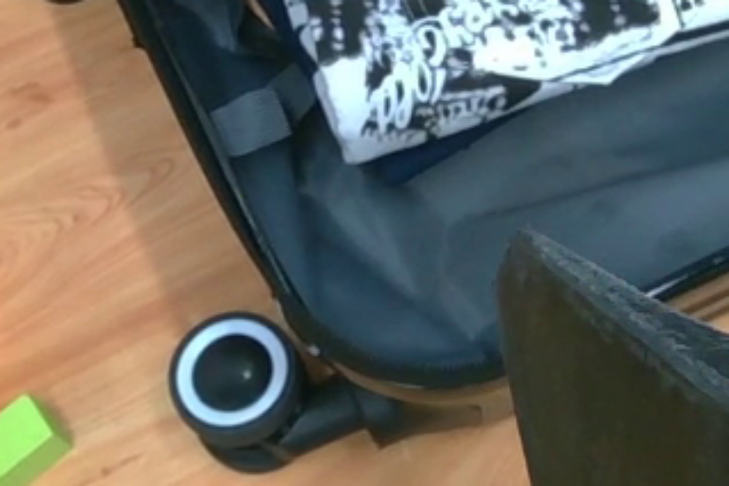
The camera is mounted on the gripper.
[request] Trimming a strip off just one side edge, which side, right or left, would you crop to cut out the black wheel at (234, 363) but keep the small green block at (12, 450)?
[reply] right
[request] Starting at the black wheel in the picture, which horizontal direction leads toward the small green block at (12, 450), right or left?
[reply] left
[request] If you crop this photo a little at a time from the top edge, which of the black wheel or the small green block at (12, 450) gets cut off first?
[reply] the black wheel
